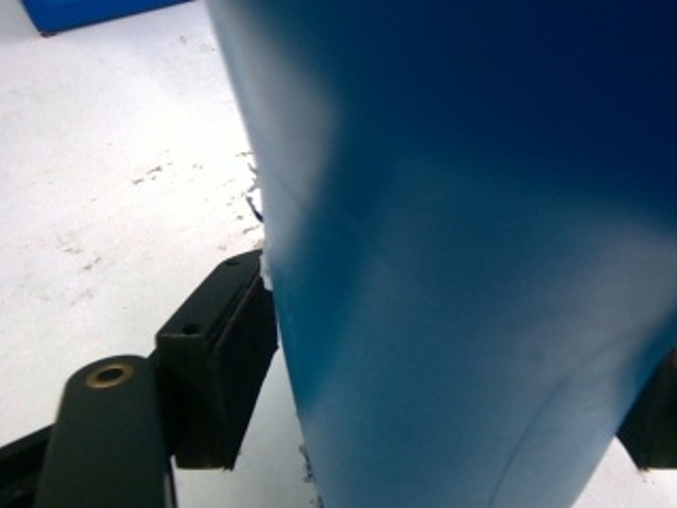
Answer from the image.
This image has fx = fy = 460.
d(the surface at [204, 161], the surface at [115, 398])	18.9 centimetres.
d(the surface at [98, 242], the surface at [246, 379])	15.0 centimetres.
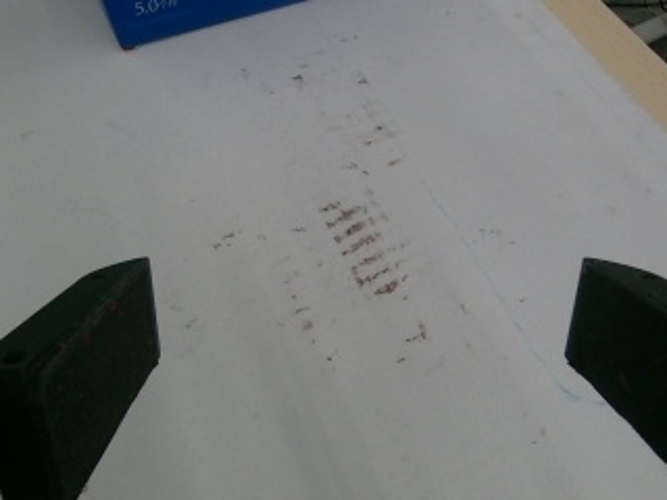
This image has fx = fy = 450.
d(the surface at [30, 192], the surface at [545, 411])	34.6 centimetres.
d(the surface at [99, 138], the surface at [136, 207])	6.6 centimetres.
